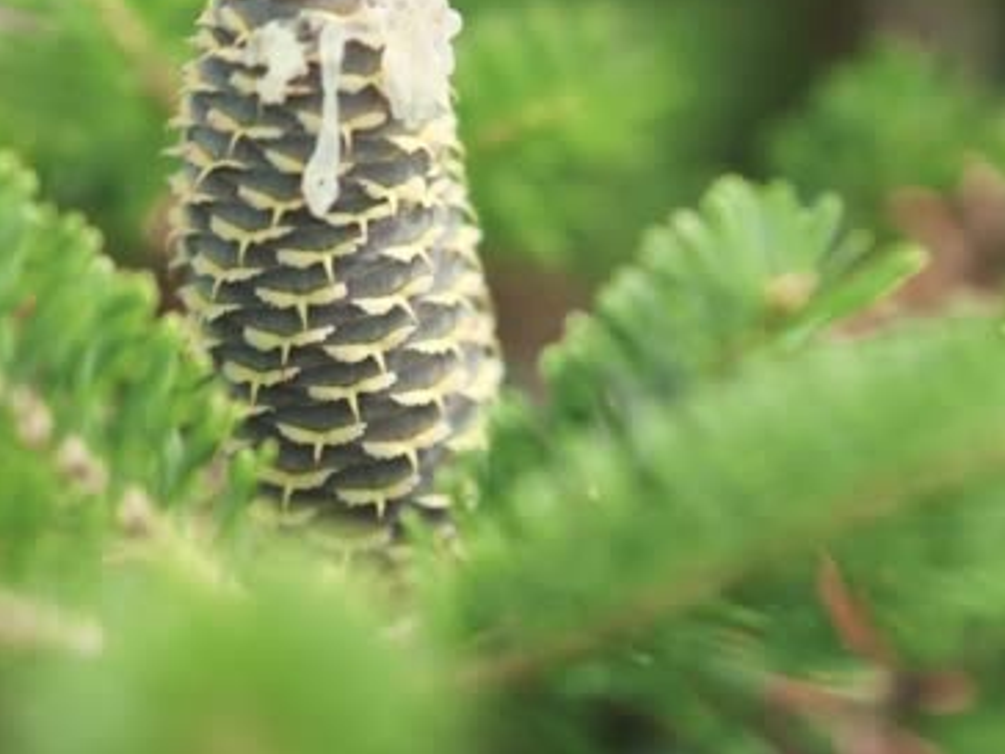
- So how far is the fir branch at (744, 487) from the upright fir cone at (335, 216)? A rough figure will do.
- Around 0.06 m
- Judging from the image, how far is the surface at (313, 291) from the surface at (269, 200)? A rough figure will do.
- Around 0.01 m
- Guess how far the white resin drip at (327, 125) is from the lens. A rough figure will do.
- Around 0.26 m
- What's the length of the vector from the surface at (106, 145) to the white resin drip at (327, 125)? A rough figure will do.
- Around 0.10 m
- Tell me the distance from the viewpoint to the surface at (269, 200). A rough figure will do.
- Around 0.26 m
